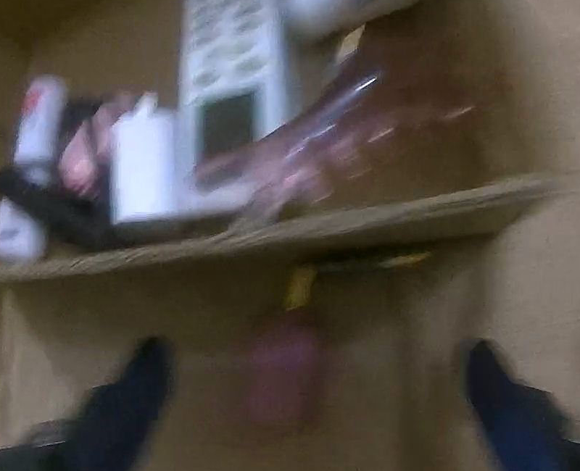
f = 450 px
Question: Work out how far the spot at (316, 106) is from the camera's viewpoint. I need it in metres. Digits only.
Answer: 0.166

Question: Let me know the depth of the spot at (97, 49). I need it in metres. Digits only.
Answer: 0.238

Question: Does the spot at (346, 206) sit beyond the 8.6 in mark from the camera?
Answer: no

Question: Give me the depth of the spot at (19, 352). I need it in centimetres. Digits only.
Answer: 23.0

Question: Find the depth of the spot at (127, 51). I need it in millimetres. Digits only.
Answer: 227

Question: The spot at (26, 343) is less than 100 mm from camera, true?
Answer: no

